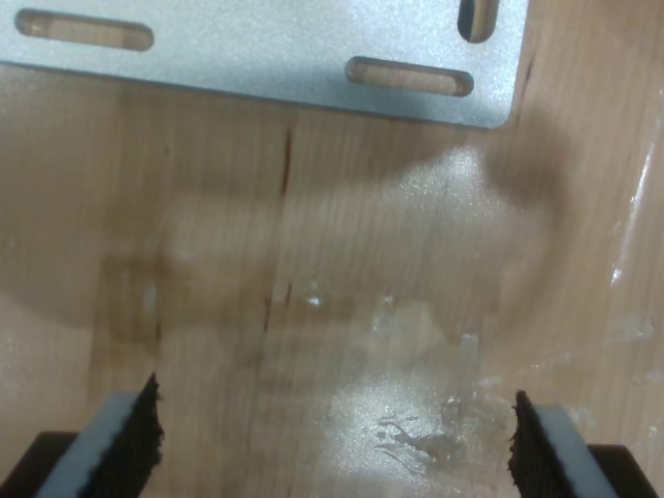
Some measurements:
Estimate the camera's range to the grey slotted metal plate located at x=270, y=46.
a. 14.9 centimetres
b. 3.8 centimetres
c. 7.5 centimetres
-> a
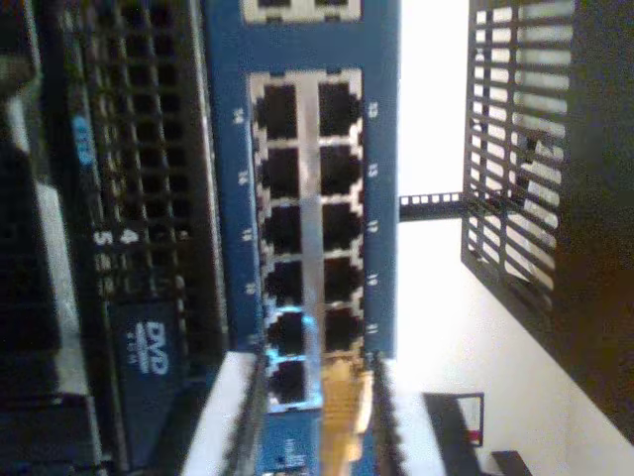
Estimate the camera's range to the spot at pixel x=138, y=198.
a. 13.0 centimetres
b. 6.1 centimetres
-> a
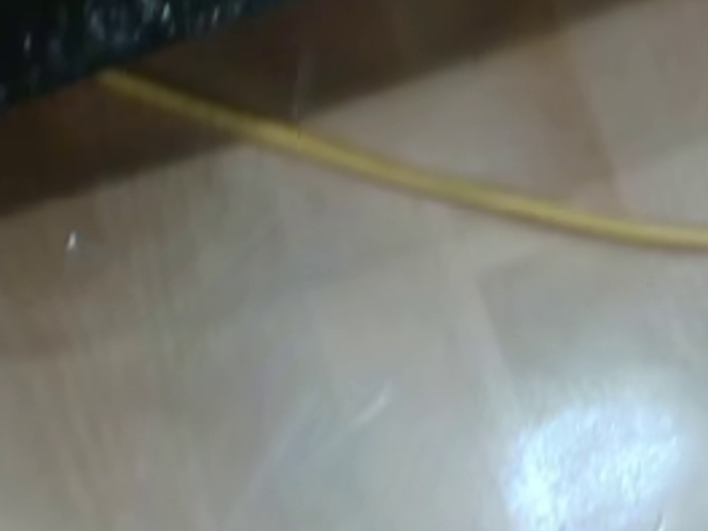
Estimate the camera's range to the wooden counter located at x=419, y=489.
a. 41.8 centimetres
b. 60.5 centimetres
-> a
